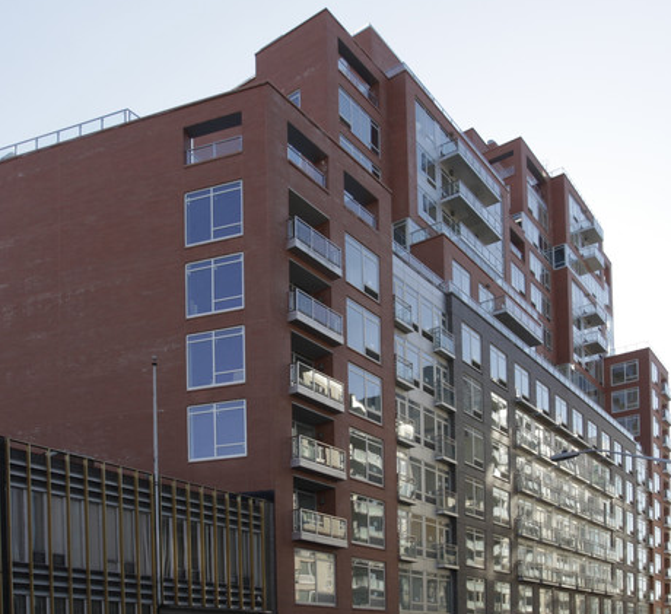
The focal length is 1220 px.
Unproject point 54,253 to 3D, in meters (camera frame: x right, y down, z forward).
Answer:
(-12.03, -2.31, 52.04)

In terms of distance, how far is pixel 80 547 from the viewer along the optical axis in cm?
3861

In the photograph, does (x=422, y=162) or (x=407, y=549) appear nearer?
(x=407, y=549)

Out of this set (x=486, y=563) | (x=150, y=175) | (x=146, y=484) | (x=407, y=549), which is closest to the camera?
(x=146, y=484)

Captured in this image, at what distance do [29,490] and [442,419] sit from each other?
34.2 meters

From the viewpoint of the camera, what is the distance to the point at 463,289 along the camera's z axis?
7639 centimetres

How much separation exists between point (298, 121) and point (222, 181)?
505 centimetres

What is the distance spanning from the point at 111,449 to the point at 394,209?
2912 centimetres

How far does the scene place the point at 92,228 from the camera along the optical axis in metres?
51.3

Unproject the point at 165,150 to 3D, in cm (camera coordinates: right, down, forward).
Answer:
(-702, -645, 5023)

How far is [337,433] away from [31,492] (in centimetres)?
1859

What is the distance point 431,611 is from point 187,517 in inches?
949

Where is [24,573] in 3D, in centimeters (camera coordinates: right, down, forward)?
(-917, 786, 3611)

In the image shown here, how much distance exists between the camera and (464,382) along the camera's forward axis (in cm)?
7065

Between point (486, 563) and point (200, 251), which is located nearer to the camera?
point (200, 251)

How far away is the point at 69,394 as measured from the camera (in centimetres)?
5043

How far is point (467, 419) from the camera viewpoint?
70.7 m

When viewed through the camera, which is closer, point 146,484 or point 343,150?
point 146,484

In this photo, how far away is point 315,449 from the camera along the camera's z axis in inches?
1953

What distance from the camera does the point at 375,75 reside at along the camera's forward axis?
71.6m

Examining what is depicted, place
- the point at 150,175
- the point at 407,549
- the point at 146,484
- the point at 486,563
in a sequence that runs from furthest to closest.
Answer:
the point at 486,563 > the point at 407,549 > the point at 150,175 > the point at 146,484

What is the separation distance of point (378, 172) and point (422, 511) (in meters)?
19.9

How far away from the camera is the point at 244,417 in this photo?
155 feet
